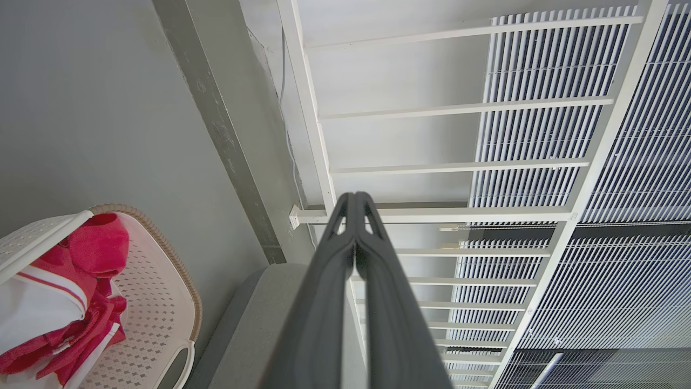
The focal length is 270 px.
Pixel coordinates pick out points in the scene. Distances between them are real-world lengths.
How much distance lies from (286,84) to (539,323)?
1649 millimetres

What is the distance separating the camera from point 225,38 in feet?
2.11

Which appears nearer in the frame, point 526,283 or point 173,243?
point 173,243

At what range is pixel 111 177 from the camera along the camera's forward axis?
0.44 meters

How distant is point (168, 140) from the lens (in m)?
0.56

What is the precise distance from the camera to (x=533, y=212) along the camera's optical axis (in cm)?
87.5

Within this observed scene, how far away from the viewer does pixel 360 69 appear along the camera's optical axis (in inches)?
35.74

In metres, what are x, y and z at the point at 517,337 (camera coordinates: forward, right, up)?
(1.133, 0.759, -0.666)

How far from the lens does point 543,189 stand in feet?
2.79

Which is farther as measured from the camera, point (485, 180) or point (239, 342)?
point (485, 180)

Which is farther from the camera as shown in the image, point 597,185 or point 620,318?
point 620,318

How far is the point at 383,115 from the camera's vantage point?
0.74 meters

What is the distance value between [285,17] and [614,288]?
1.67m

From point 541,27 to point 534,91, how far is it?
177 mm

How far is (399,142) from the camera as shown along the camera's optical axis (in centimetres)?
105.0

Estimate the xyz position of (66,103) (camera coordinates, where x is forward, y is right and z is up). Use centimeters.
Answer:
(37.1, -41.6, 12.4)

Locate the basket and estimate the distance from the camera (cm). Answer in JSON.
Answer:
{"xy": [151, 303], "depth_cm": 44.4}

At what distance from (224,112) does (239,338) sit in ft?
1.72
